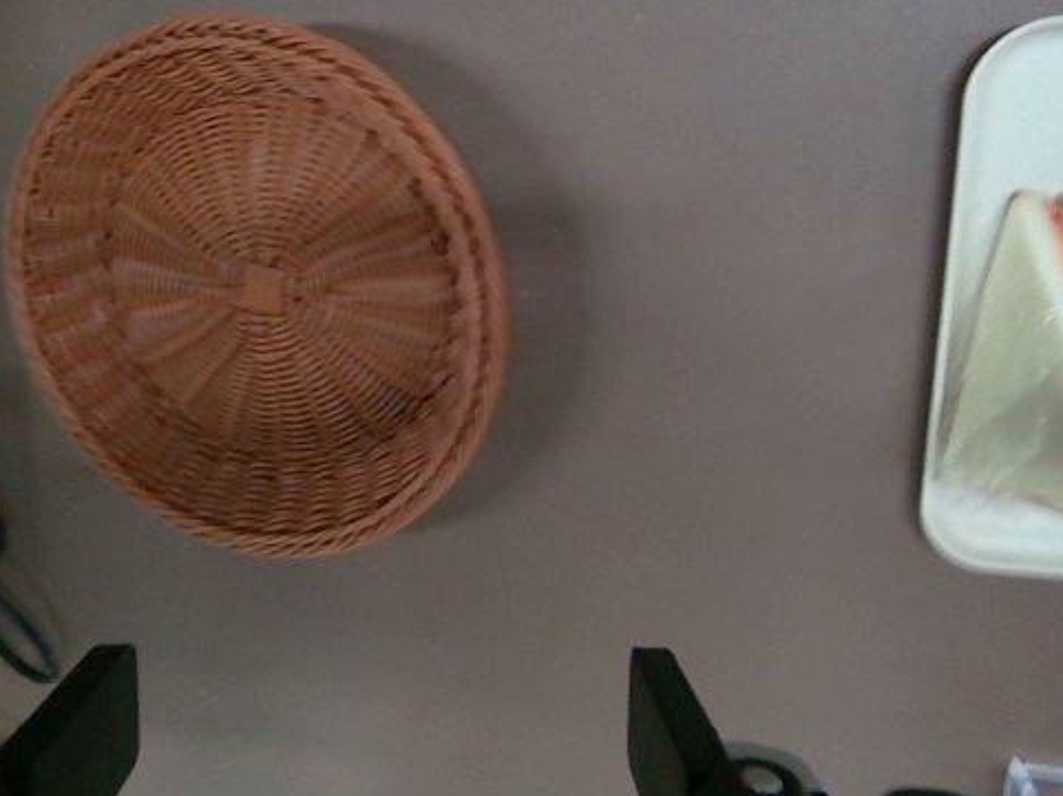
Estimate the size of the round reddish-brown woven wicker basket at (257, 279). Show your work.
True size ~ 28.6 cm
Opposite edges: (104, 54), (412, 518)
Size in the image = sqrt((412 - 104)**2 + (518 - 54)**2) = 557 px
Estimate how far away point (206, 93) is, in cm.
46.5
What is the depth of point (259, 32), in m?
0.41
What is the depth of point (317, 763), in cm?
59.0
